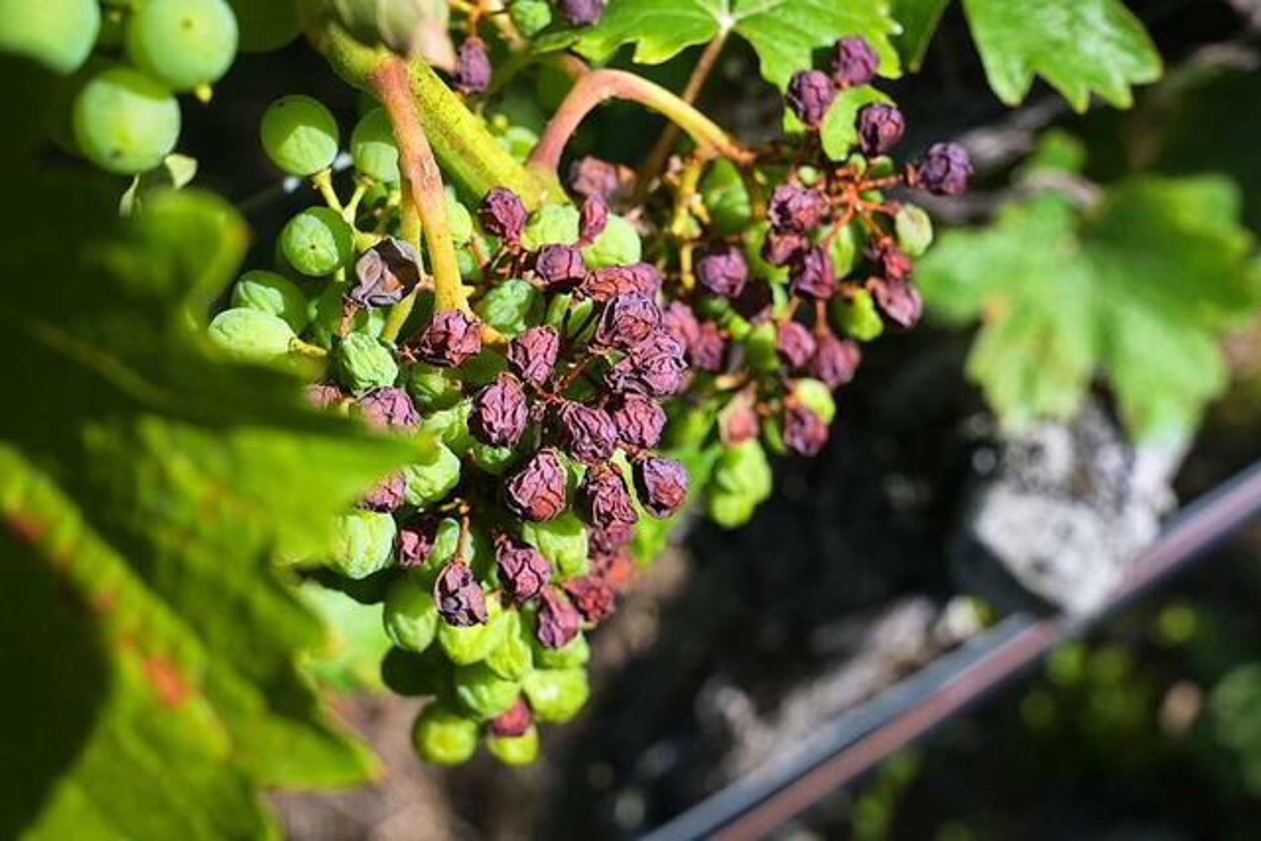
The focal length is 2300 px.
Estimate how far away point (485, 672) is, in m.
0.397
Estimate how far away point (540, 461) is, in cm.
34.8
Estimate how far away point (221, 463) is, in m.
0.288
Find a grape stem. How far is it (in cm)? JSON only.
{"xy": [420, 184], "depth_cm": 34.9}
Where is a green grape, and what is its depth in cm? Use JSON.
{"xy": [125, 121], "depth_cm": 32.8}
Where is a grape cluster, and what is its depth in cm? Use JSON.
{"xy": [475, 422], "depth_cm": 34.4}
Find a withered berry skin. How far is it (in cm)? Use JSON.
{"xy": [651, 369], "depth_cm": 35.2}
